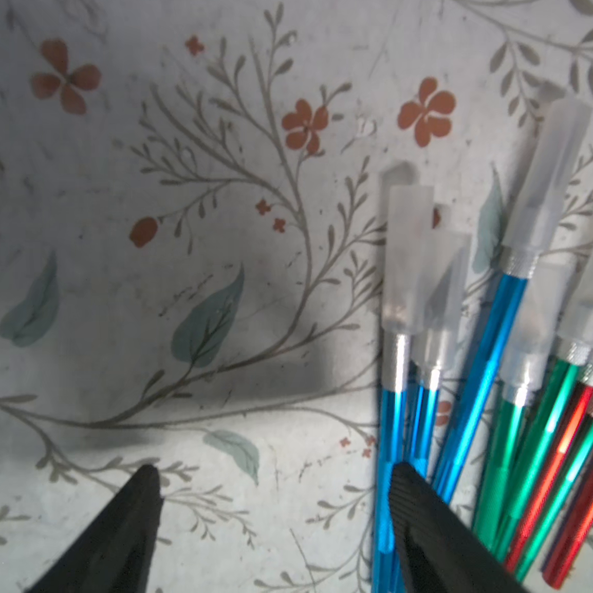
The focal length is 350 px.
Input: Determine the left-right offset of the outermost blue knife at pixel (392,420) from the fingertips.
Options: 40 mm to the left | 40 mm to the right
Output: 40 mm to the right
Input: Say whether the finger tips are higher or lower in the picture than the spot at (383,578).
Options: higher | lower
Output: higher
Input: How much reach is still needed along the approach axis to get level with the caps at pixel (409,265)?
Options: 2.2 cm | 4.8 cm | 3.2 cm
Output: 3.2 cm
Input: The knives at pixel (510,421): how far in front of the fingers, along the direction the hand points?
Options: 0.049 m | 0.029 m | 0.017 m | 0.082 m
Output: 0.029 m
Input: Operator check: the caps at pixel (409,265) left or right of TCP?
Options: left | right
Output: right
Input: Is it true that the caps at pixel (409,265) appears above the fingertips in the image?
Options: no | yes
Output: yes
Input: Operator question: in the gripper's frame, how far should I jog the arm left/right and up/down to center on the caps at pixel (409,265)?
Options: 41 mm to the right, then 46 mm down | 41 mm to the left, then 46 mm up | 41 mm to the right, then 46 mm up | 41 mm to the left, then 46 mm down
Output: 41 mm to the right, then 46 mm up
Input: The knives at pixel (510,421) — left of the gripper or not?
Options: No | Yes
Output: No
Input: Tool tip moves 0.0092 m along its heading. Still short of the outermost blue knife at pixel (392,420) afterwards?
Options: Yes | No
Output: Yes
